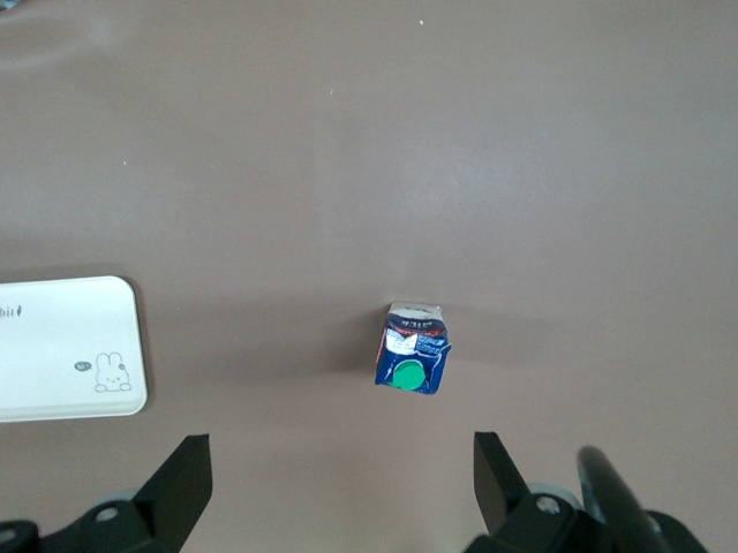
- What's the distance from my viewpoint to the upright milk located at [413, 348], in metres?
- approx. 0.467 metres
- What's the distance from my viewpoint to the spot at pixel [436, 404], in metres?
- approx. 0.679 metres
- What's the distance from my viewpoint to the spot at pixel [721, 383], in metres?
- approx. 0.651 metres
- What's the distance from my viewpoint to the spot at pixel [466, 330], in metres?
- approx. 0.663 metres
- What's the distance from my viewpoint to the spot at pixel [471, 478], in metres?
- approx. 0.689 metres
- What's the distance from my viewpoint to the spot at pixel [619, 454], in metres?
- approx. 0.672 metres
